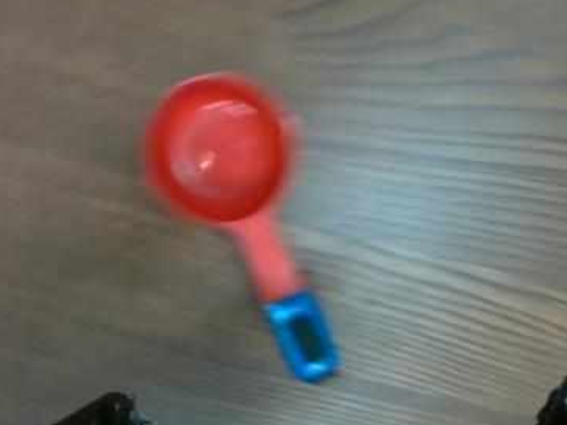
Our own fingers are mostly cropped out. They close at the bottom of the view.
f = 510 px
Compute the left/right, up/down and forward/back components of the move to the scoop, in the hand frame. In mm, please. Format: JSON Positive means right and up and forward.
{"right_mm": -59, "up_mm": 14, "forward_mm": 168}
